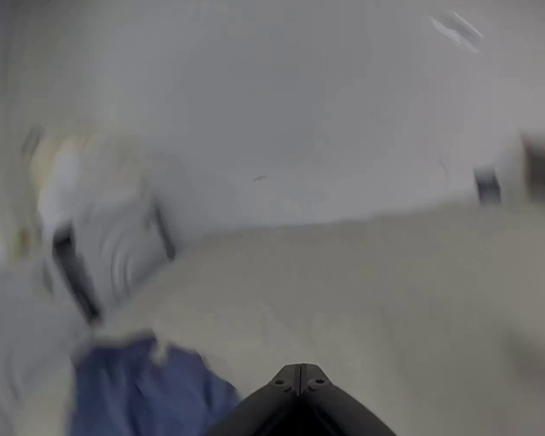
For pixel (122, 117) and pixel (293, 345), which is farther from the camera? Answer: pixel (122, 117)
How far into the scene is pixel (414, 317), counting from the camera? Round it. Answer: 44 cm
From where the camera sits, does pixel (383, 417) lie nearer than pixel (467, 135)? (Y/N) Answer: Y
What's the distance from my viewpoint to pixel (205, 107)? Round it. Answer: 120 cm
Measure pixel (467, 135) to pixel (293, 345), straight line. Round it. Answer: 137 cm
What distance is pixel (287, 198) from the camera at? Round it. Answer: 126 cm
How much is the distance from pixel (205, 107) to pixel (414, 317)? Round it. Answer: 129 cm
